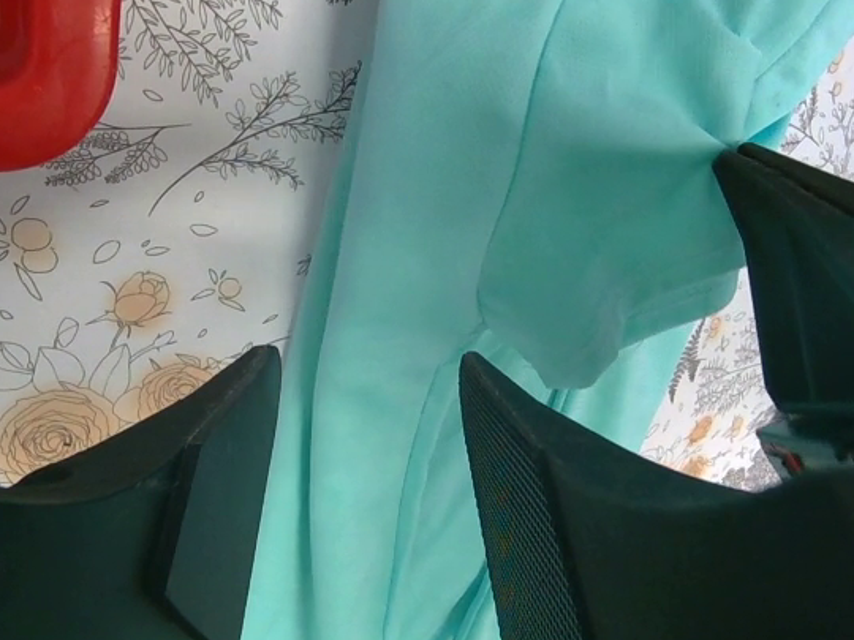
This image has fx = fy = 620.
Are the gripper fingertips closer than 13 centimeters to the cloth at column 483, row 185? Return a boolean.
true
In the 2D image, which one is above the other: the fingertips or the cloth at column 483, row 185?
the cloth at column 483, row 185
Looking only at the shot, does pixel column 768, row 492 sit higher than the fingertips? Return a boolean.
false
